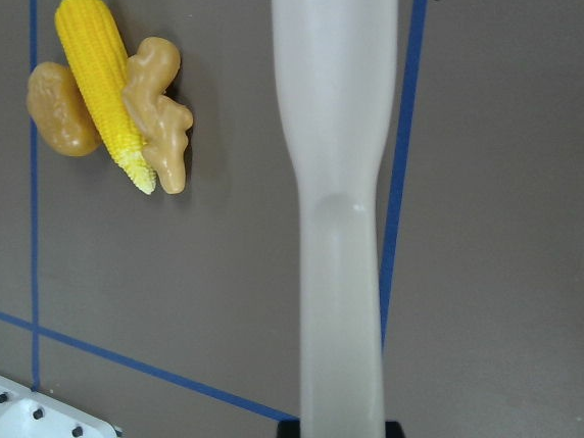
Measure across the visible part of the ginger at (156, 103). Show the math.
Real size ≈ 13.1 cm
Edge pixels: (143, 39), (175, 192)
Size in pixels = √((175 − 143)² + (192 − 39)²) = 156 px
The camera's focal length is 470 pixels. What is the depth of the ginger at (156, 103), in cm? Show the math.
Depth = focal length × real size ÷ size in pixels = 470 × 13.1 ÷ 156 = 39.5 cm
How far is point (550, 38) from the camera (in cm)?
30.6
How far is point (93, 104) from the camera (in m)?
0.408
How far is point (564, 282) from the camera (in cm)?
32.2
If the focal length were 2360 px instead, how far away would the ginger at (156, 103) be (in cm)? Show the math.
Depth = focal length × real size ÷ size in pixels = 2360 × 13.1 ÷ 156 = 198.2 cm
